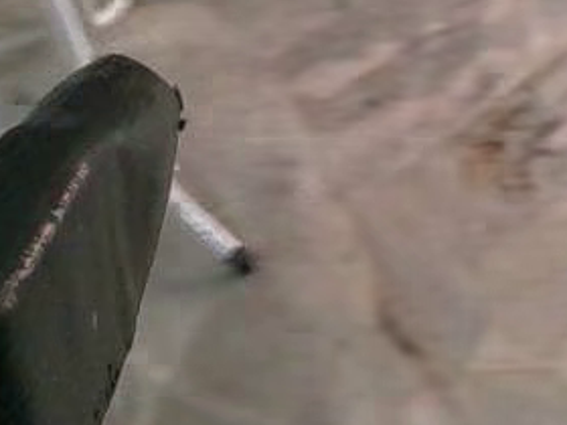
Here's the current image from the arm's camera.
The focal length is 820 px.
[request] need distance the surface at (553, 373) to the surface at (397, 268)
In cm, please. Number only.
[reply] 21.2
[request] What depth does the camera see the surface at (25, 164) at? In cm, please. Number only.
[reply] 7.5
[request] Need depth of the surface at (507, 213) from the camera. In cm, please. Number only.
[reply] 102.2
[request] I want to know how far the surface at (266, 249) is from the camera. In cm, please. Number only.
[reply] 102.9
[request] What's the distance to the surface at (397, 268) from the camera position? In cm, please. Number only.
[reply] 99.3
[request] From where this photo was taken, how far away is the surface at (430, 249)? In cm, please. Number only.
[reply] 100.3
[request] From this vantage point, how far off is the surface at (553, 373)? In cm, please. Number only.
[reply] 89.9
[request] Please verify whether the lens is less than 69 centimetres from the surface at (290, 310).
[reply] No
